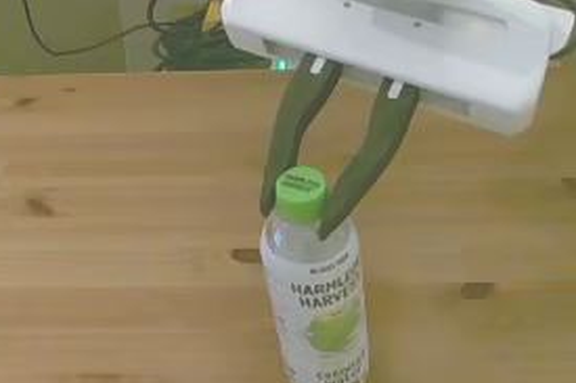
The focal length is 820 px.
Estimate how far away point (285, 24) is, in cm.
50.7
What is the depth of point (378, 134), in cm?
46.9
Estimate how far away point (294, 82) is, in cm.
49.7
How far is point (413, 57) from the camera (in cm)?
47.5
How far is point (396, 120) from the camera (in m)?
0.470
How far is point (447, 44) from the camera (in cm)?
47.4
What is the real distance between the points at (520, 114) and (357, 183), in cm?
9.6
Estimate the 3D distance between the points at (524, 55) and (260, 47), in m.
0.159
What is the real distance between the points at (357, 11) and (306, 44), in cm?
3.7
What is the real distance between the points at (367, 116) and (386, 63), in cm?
3.3
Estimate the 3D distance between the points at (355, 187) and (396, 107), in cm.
5.3
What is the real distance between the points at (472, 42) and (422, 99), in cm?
4.3
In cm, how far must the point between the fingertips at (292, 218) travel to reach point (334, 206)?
2.8
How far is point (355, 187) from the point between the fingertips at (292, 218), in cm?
4.0
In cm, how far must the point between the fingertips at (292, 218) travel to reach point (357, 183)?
4.3
